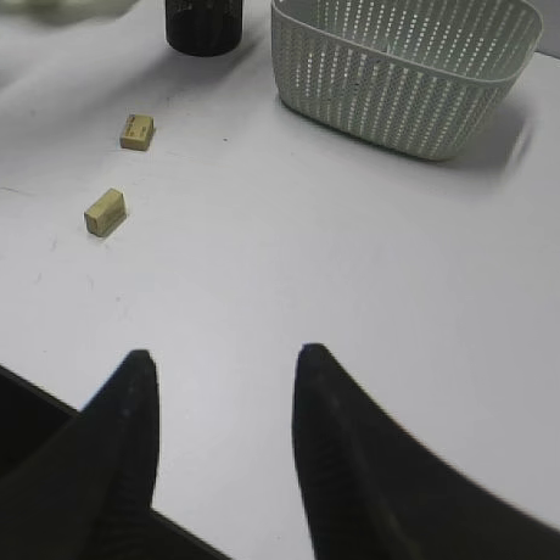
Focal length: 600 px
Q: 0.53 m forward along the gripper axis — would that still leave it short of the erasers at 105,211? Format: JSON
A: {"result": false}
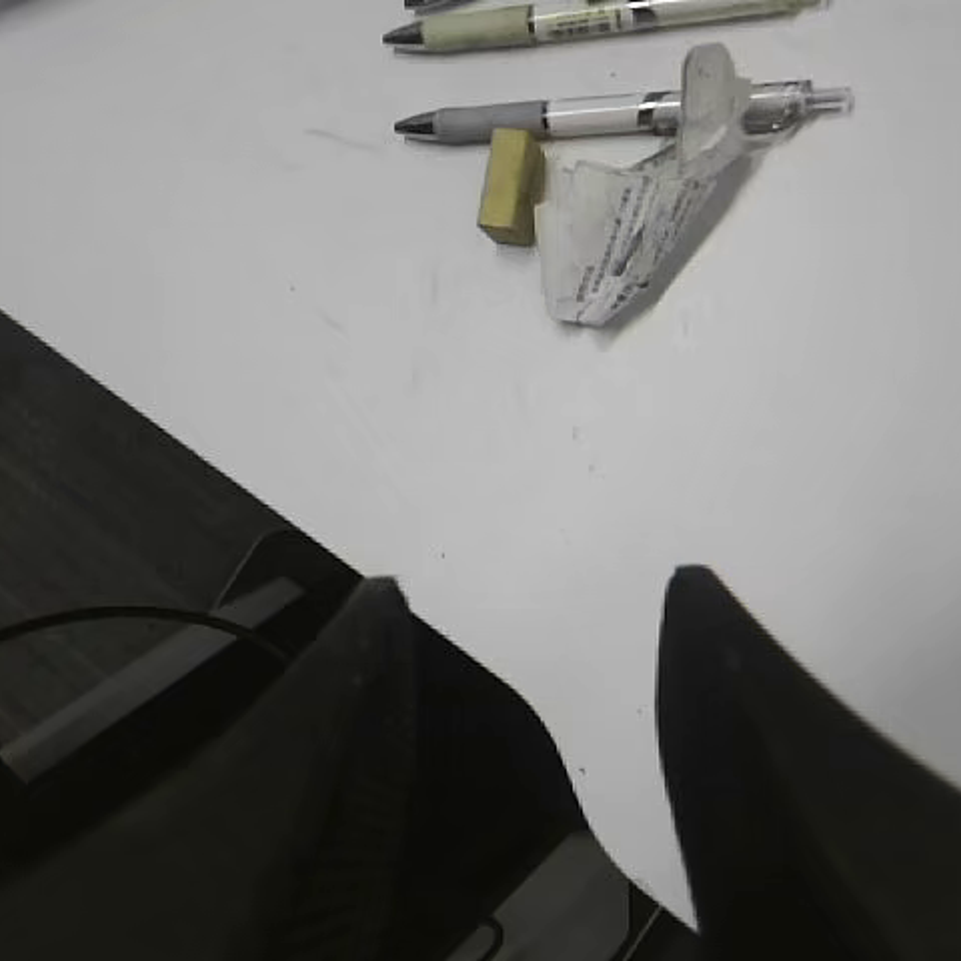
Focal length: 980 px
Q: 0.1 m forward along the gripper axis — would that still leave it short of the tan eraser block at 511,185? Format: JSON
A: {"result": true}
